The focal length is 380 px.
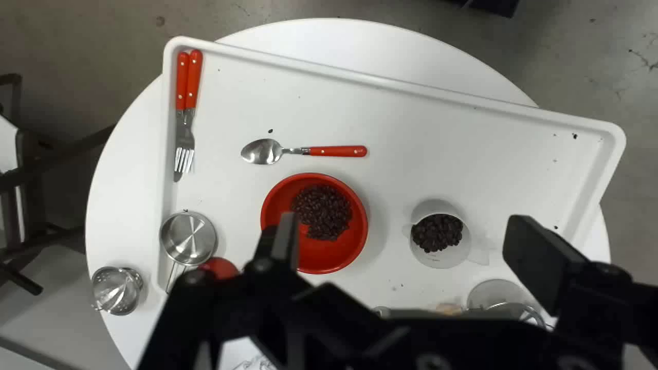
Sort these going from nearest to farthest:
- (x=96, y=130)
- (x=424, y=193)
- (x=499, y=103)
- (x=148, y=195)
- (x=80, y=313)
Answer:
(x=499, y=103)
(x=424, y=193)
(x=148, y=195)
(x=80, y=313)
(x=96, y=130)

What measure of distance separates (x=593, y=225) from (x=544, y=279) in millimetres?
532

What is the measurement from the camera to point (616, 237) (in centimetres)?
127.7

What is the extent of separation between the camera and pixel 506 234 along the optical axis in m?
0.16

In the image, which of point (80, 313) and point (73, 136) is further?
point (73, 136)

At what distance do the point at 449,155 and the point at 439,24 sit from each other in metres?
0.81

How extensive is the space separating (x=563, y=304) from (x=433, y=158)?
48.6 centimetres

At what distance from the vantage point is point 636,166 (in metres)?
1.20

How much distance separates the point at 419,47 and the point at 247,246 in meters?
0.44

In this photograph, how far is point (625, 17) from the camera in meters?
1.10

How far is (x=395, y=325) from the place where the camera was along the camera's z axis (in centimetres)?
8.6

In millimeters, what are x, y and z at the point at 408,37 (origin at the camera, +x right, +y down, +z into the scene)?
(112, -210, 534)

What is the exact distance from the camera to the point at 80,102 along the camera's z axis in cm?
160.8

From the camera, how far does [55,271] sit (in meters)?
1.44

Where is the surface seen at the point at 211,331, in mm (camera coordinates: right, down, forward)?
(-28, 34, 88)

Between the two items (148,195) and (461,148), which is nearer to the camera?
(461,148)

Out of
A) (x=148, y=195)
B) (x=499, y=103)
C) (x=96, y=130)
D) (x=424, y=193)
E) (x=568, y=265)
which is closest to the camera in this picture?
(x=568, y=265)

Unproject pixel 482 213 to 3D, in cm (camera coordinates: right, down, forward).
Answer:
(23.5, 4.3, 57.8)

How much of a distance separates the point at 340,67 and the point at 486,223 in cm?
32.6

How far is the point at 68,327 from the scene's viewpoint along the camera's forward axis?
122.0 cm

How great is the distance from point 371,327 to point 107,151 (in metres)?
0.74

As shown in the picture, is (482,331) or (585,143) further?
(585,143)

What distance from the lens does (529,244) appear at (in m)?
0.14
